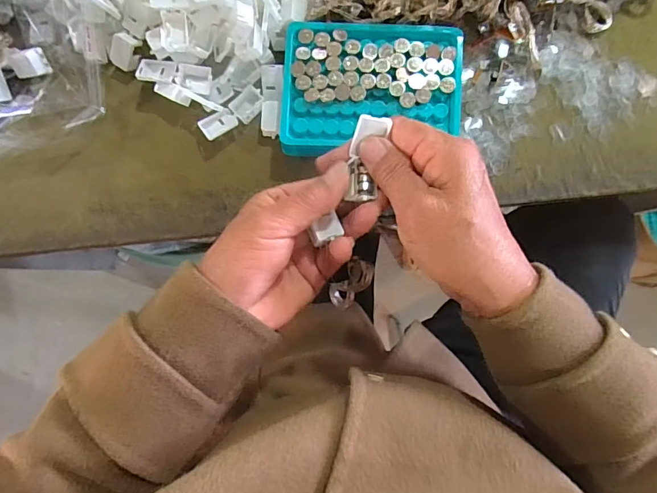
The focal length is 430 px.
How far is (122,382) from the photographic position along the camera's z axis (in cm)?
23.3

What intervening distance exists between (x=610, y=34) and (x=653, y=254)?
569 mm

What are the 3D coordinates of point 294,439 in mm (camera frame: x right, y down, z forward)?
(-16, 91, 203)

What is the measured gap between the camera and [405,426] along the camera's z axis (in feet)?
0.731

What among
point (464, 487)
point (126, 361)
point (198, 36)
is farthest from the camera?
point (198, 36)

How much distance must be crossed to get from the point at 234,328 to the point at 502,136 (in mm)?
249

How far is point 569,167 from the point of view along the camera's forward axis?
1.098 feet

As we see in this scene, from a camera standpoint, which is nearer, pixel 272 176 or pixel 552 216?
pixel 272 176

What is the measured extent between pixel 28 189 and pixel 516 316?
367 millimetres

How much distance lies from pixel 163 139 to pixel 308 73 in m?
0.128

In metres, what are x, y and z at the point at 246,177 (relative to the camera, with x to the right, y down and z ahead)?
(-0.065, -0.054, 0.341)

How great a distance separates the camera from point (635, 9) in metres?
0.336

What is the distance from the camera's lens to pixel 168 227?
339 millimetres

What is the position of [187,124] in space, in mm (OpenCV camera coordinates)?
(-113, -98, 346)

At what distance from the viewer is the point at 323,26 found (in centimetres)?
31.7

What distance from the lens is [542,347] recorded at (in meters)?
0.224

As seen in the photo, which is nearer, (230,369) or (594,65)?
(230,369)

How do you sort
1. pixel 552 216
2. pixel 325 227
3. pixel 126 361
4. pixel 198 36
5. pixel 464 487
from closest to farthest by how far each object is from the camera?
pixel 464 487 → pixel 126 361 → pixel 325 227 → pixel 198 36 → pixel 552 216

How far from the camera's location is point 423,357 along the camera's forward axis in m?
0.374

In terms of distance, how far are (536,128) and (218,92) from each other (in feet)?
0.828

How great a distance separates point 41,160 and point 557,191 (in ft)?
1.335

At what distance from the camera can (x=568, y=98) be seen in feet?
1.102

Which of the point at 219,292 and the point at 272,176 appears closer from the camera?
the point at 219,292
